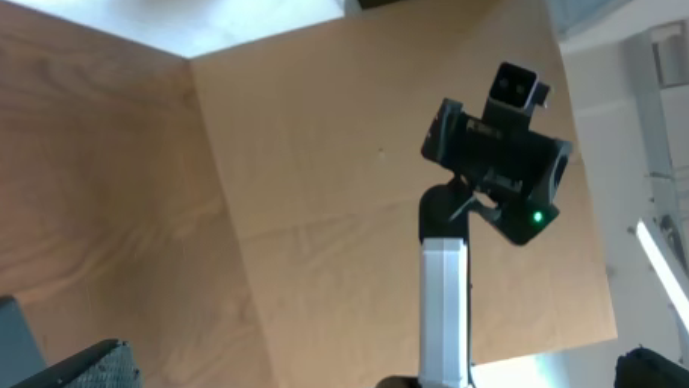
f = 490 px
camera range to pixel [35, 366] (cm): 43.3
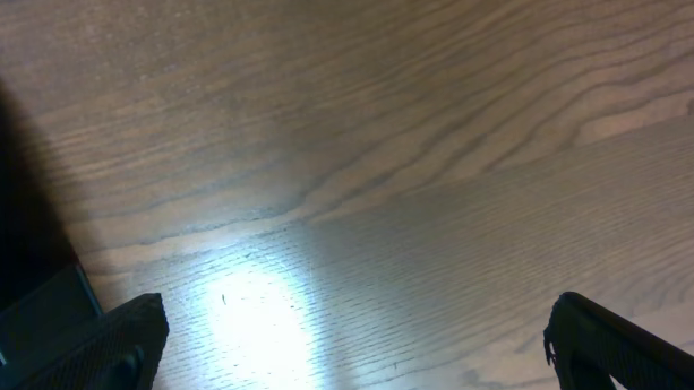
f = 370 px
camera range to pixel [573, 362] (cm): 8.5
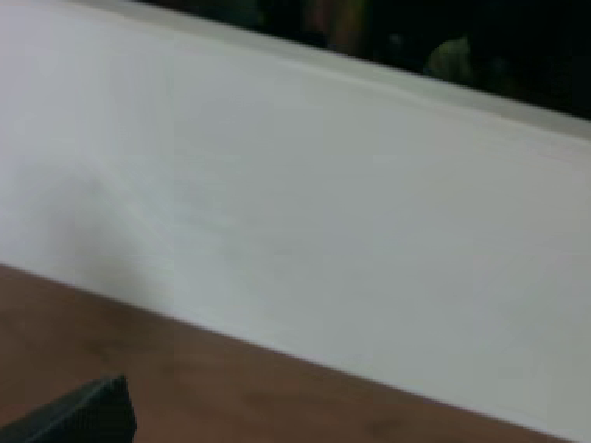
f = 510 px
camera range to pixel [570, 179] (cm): 52.2
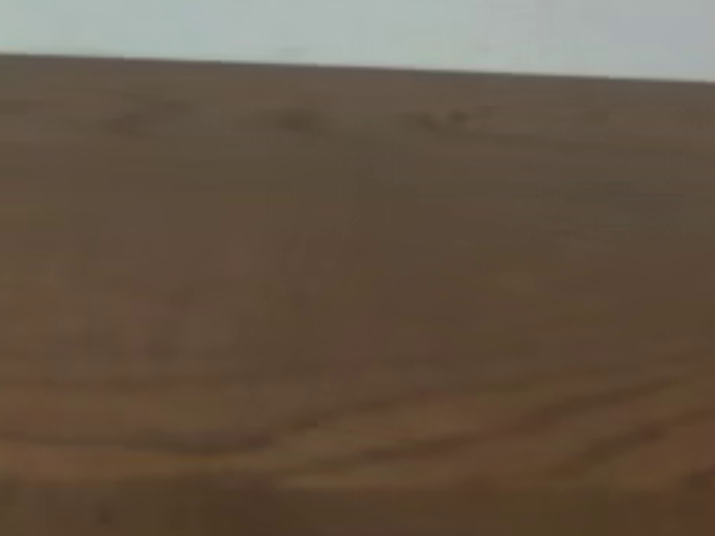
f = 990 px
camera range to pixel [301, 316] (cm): 40.8
